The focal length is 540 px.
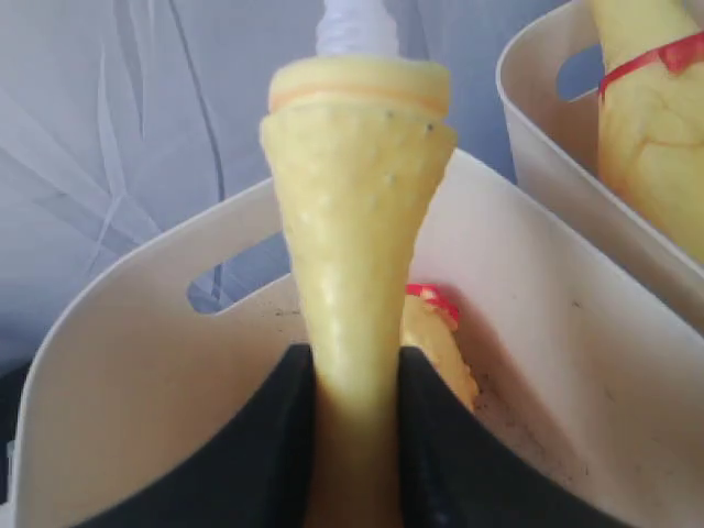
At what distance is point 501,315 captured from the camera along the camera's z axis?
232mm

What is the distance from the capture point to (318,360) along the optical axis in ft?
0.34

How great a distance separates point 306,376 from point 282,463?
0.03m

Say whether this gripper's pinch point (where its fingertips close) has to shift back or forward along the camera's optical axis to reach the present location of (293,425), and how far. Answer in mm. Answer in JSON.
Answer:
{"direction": "back", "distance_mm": 35}

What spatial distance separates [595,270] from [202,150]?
29.4cm

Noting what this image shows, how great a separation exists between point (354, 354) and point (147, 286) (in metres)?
0.15

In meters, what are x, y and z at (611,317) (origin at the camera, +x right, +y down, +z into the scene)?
(0.076, 0.023, 0.160)

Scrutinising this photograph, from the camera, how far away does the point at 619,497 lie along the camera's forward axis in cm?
20.4

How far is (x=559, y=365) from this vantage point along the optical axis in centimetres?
20.5

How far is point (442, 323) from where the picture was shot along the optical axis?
0.816ft

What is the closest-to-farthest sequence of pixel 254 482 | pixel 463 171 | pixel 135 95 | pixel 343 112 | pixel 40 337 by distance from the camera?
pixel 254 482, pixel 343 112, pixel 463 171, pixel 135 95, pixel 40 337

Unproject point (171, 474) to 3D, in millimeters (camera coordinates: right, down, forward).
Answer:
(-23, 30, 70)

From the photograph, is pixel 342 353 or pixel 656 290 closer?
pixel 342 353

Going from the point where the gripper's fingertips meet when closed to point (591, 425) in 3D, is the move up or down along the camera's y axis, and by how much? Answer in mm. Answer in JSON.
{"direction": "down", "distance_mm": 37}

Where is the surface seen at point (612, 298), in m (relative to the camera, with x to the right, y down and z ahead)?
(0.074, 0.017, 0.156)

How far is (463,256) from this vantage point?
23.4 cm

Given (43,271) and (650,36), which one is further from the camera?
(43,271)

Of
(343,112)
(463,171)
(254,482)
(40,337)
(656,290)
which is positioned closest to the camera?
(254,482)

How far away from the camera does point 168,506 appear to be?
0.06m

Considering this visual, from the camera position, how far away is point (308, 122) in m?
0.10

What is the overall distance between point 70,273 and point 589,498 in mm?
389

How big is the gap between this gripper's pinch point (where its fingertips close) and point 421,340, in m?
0.11

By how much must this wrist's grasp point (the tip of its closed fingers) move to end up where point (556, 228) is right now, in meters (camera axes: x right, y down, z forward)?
(0.062, -0.035, 0.049)

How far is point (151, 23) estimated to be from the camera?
1.034ft

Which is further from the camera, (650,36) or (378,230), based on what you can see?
(650,36)

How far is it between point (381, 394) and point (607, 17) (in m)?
0.22

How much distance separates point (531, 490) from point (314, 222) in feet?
0.18
